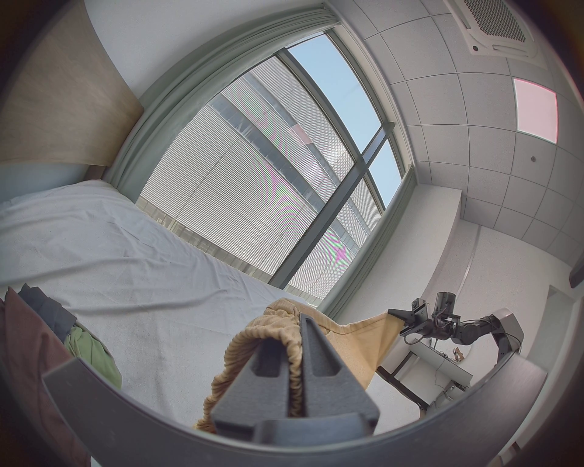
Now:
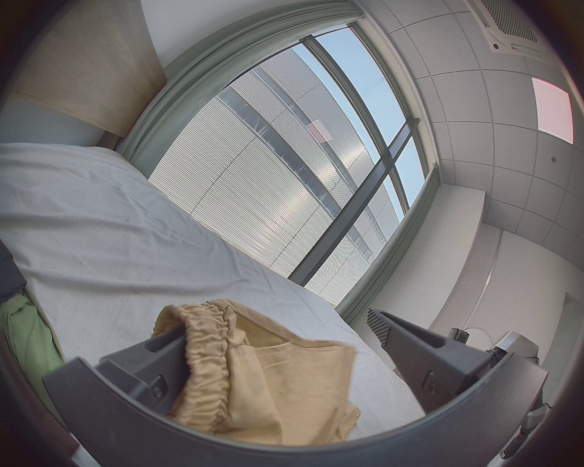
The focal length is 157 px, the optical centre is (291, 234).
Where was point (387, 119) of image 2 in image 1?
[360, 127]
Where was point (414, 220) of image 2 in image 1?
[391, 219]
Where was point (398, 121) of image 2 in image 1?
[374, 126]
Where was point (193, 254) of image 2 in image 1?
[180, 273]
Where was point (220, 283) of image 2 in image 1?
[202, 295]
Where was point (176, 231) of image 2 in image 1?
[164, 254]
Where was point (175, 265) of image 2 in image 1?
[166, 286]
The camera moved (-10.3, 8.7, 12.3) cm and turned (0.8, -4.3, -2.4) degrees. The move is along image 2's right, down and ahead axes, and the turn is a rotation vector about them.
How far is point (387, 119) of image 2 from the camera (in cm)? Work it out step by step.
Same point in image 1: (360, 127)
Lens distortion: too large to triangulate
Depth by eye ≈ 140.3 cm
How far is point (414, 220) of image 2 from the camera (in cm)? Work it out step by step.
Same point in image 1: (391, 219)
Lens distortion: too large to triangulate
Depth by eye ≈ 173.8 cm
